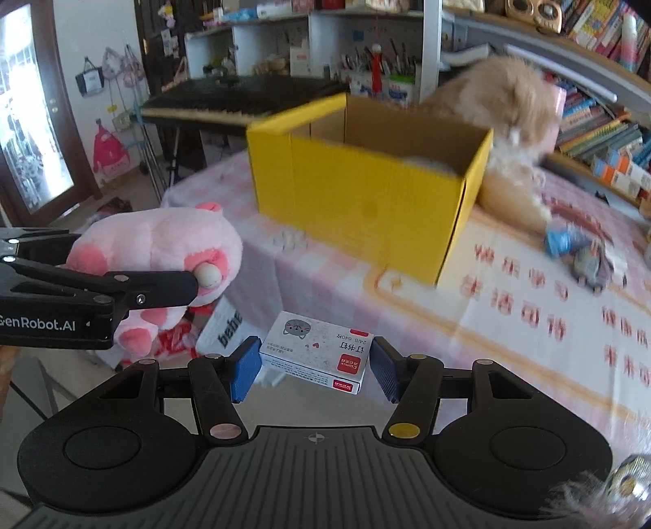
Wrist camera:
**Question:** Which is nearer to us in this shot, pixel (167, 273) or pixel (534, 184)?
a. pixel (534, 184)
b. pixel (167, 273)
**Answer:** b

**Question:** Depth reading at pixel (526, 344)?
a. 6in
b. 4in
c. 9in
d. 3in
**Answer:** c

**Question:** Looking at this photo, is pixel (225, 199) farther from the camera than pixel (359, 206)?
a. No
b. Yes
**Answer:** b

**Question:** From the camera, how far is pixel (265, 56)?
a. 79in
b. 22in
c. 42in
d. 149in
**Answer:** c

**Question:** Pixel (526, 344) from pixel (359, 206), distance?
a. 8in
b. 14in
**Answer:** a

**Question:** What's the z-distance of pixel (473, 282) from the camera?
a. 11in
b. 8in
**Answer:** a

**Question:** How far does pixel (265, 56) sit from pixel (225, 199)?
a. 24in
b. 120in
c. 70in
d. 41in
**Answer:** d

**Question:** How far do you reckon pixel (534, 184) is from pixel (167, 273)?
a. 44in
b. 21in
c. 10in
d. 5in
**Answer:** b

